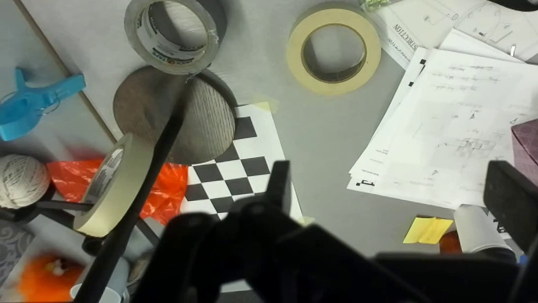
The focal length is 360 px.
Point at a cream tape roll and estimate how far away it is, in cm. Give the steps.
Pixel: (121, 173)
Opposite edges: (86, 234), (142, 139)
Size in the image = sqrt((142 - 86)^2 + (234 - 139)^2) = 110 px
True size ≈ 10.9 cm
Distance from the camera = focal length * true size / size in the image = 360 * 10.9 / 110 = 35.7 cm
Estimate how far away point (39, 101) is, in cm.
44.2
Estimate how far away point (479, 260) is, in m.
0.095
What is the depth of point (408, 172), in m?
0.613
